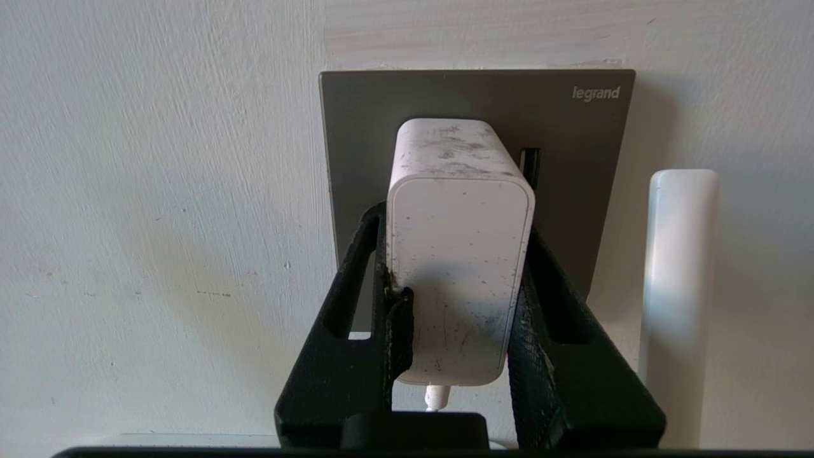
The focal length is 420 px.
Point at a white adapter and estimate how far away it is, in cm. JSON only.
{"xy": [462, 193], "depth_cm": 8.7}
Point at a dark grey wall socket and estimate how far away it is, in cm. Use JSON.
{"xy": [555, 110], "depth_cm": 12.2}
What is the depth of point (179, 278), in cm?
15.6
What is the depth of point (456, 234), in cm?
9.2
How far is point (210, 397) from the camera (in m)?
0.180
